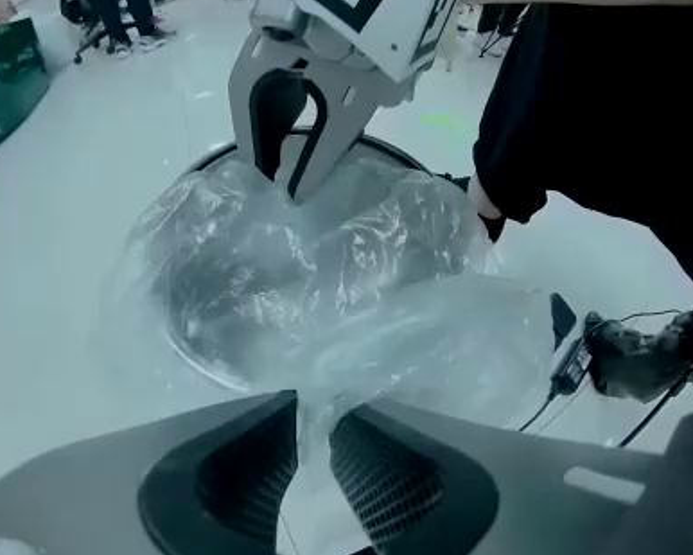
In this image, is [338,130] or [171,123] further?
[171,123]

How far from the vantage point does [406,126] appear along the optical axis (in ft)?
2.539

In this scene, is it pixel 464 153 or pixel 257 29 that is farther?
pixel 464 153

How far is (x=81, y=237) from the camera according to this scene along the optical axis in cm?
47.5

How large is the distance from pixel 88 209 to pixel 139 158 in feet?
0.687

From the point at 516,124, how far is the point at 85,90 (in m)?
1.822

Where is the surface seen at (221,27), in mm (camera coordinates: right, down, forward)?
(-757, -1621, 1236)

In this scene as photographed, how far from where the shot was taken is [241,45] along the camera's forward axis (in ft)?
3.464

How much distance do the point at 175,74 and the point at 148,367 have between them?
1.251 meters

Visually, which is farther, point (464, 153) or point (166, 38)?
point (166, 38)

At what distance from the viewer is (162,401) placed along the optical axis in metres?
0.366

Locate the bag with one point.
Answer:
[322, 264]

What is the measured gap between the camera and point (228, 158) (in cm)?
21.8

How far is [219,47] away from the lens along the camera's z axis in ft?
3.414

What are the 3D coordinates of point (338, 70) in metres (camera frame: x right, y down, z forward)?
(-0.002, -0.119, 0.133)

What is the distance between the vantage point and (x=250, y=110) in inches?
6.39

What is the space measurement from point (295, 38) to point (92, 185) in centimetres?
82.8

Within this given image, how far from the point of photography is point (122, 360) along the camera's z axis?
381 mm
